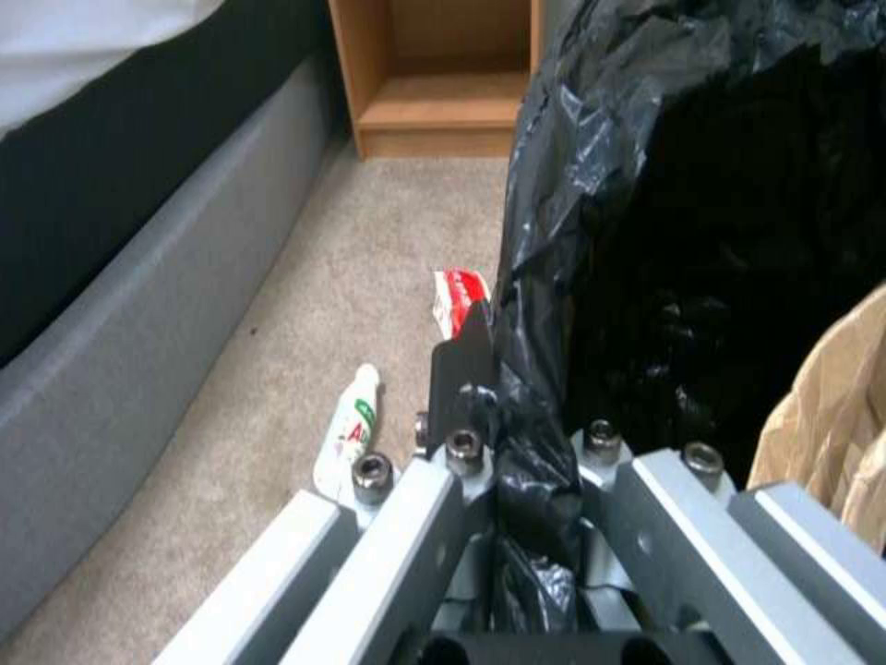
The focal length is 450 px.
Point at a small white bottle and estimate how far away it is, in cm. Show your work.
Position in the image: (349, 435)
Edges: (330, 424), (371, 439)
Size in the image = √((371 − 330)² + (439 − 424)²) = 44 px
True size ≈ 4.8 cm
Depth = focal length × true size / size in the image = 450 × 4.8 / 44 = 49.1 cm
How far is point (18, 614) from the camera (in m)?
0.458
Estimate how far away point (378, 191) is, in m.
0.901
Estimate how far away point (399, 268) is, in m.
0.755
